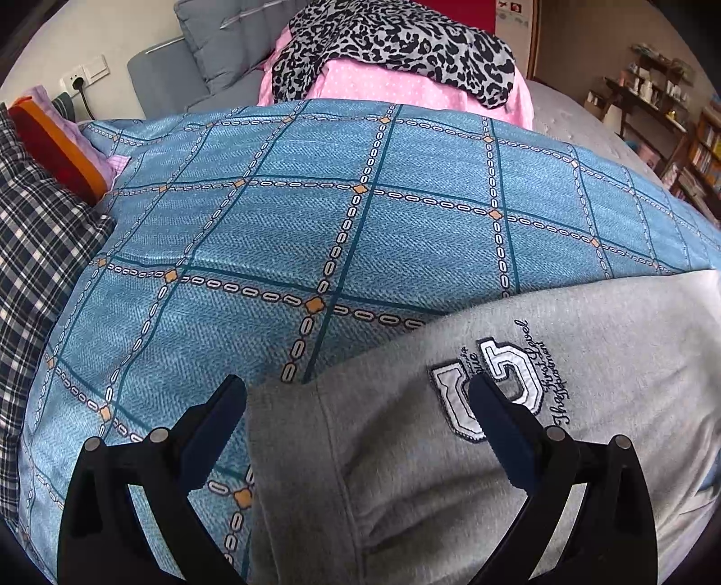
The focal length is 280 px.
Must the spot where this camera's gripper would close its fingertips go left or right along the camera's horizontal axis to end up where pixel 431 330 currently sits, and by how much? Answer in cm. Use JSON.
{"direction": "right", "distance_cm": 4.4}

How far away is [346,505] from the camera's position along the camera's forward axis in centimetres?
10.1

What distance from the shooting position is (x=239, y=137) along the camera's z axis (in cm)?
30.6

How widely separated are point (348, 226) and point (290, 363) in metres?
0.12

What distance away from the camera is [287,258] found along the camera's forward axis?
0.669 ft

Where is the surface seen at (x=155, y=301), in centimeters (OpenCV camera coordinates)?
(-16.5, 0.3, 18.4)

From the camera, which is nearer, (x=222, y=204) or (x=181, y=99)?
(x=222, y=204)

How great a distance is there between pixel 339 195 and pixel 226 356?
0.548 ft

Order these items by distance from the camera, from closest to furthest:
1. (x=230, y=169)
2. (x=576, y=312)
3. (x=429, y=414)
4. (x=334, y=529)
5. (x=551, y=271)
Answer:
(x=334, y=529), (x=429, y=414), (x=576, y=312), (x=551, y=271), (x=230, y=169)

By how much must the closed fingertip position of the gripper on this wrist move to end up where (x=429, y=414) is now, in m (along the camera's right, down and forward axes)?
(0.038, 0.026, 0.001)

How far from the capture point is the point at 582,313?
0.17 m

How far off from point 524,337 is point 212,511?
0.726 ft

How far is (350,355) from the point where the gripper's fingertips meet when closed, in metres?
0.03

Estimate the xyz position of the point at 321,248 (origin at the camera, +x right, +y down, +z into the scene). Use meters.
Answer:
(-0.027, -0.038, 0.209)

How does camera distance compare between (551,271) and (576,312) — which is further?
(551,271)

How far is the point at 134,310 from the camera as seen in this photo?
0.18 meters

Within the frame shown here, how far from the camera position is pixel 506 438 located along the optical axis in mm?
71

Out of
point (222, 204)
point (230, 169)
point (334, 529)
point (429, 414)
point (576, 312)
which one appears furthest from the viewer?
point (230, 169)

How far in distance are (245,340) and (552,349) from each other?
205 mm

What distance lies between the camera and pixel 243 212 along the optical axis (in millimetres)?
235

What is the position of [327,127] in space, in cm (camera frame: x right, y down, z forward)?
(-3.6, -20.9, 29.5)

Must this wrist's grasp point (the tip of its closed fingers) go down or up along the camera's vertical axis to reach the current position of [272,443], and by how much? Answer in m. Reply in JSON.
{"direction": "down", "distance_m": 0.032}

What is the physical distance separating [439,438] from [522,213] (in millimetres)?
226

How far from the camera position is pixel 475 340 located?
158 mm

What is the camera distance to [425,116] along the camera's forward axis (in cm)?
30.0

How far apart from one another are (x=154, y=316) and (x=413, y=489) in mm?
213
